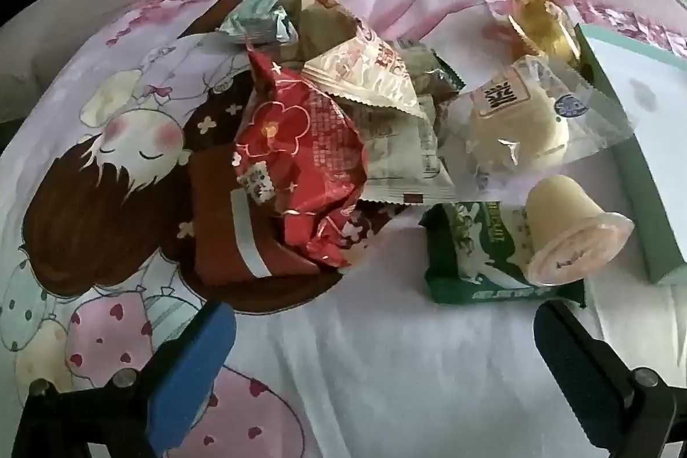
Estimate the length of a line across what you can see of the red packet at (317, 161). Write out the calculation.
Actual size ≈ 5.1 cm
Edge pixels: (236, 149), (365, 169)
Size in pixels = √((365 - 236)² + (169 - 149)²) = 131 px
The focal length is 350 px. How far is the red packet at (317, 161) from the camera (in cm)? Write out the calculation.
Distance from the camera = focal length · actual size / size in pixels = 350 · 5.1 / 131 = 13.6 cm
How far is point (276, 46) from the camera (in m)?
0.211
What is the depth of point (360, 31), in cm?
15.2
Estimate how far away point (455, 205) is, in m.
0.156
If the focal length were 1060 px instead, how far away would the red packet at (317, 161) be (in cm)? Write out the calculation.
Distance from the camera = focal length · actual size / size in pixels = 1060 · 5.1 / 131 = 41.3 cm
